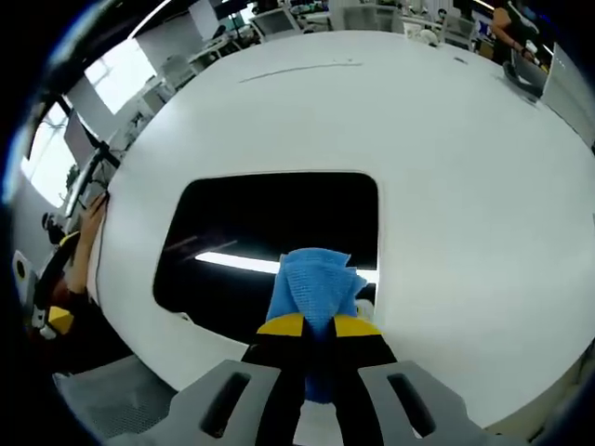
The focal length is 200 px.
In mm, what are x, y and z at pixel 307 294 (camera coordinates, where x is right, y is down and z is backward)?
(-1, 36, -102)

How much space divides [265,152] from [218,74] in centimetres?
59.6

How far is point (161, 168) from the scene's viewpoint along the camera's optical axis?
269mm

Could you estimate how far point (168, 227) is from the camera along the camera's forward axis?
0.201 meters

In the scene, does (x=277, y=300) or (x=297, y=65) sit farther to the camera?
(x=297, y=65)

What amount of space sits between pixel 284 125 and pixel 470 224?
240mm

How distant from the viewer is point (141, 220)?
0.225 m

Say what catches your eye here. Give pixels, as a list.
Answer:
- mirror (270, 232)

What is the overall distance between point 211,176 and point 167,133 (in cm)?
29.9

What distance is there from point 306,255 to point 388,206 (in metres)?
0.087

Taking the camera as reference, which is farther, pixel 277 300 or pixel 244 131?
pixel 244 131

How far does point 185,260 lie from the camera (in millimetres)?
170

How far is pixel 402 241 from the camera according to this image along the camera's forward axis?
0.142 meters

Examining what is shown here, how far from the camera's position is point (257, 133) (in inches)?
9.27

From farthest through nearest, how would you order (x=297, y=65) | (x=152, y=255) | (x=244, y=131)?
(x=297, y=65) > (x=244, y=131) > (x=152, y=255)

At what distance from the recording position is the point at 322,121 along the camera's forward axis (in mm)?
220

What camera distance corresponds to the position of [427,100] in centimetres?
21.2

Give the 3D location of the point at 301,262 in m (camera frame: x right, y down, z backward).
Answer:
(-0.004, 0.020, -0.110)
